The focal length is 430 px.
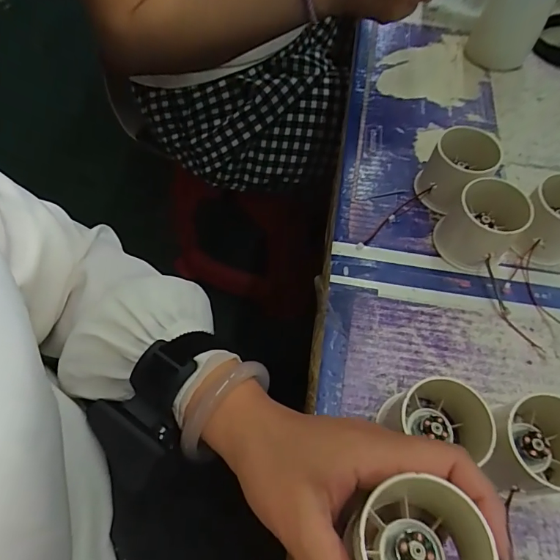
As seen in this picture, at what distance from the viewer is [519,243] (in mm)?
334

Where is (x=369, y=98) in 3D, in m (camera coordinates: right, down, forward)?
(0.091, -0.185, 0.434)

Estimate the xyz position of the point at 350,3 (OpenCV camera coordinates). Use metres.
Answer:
(0.083, -0.325, 0.499)

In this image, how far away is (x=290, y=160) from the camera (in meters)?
0.60

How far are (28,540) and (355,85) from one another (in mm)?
443

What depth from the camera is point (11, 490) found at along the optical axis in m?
0.19

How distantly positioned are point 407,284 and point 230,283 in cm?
64.6

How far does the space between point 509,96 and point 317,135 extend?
241 mm

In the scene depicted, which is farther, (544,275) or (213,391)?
(544,275)

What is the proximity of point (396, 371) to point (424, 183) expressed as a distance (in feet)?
0.54

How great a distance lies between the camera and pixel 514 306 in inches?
12.61

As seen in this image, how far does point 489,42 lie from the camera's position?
1.559 ft

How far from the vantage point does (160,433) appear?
0.26 meters

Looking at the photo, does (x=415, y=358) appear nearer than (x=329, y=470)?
No

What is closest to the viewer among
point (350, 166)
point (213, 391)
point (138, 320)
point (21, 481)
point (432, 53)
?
point (21, 481)

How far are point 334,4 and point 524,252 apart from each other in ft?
1.16

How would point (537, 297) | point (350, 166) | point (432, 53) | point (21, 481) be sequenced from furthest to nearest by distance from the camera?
1. point (432, 53)
2. point (350, 166)
3. point (537, 297)
4. point (21, 481)

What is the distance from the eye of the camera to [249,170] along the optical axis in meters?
0.61

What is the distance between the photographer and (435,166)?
13.86 inches

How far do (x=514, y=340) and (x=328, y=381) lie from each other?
0.14 meters

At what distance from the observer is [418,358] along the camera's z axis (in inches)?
11.83

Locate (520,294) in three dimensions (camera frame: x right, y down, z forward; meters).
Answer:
(0.185, 0.011, 0.326)

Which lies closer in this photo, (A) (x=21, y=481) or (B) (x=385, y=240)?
(A) (x=21, y=481)
